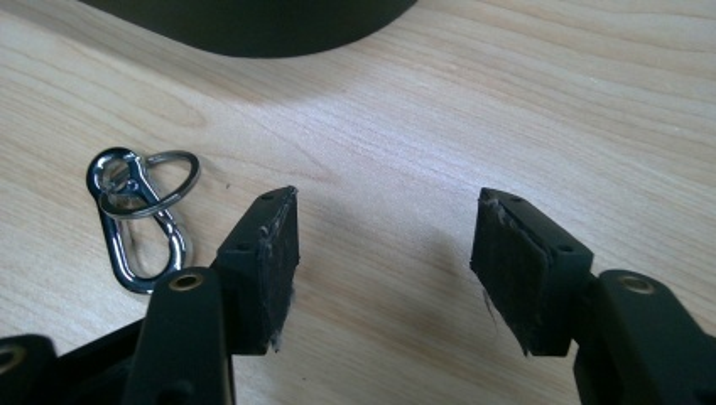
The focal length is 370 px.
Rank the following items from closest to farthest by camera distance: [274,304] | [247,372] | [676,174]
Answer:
[274,304]
[247,372]
[676,174]

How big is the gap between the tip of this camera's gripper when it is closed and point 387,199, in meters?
0.012

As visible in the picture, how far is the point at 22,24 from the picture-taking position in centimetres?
13.5

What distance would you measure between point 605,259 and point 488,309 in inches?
1.68

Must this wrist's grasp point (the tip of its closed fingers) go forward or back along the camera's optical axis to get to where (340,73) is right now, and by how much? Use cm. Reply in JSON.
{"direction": "forward", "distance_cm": 2.1}

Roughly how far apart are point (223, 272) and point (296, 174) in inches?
2.31

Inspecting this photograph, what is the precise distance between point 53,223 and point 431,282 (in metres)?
0.121

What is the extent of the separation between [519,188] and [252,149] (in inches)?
3.58

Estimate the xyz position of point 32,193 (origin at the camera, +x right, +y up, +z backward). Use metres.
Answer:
(-0.105, 0.003, -0.118)

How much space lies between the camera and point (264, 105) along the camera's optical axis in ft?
0.422

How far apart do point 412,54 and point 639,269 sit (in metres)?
0.105

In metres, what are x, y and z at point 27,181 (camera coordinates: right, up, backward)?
(-0.108, 0.007, -0.119)

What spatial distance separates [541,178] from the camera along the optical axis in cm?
12.4

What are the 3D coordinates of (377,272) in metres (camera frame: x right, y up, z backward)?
(0.007, -0.021, -0.114)

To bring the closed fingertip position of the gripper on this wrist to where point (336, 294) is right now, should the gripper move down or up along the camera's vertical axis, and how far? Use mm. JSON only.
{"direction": "down", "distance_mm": 20}

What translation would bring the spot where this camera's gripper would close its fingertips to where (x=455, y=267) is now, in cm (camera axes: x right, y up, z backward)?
(2.2, -1.2, -0.3)

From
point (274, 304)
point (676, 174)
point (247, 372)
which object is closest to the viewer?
point (274, 304)

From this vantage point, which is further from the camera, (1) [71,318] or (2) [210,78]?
(2) [210,78]

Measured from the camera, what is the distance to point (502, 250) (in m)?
0.084

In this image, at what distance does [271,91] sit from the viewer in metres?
0.130

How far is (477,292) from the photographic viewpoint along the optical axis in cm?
11.3

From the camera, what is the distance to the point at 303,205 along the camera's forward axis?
0.119 m

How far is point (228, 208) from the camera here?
0.119 m

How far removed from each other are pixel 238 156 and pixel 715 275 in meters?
0.160

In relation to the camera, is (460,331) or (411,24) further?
(411,24)

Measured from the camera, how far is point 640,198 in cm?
12.3

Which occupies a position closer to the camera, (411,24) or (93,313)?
(93,313)
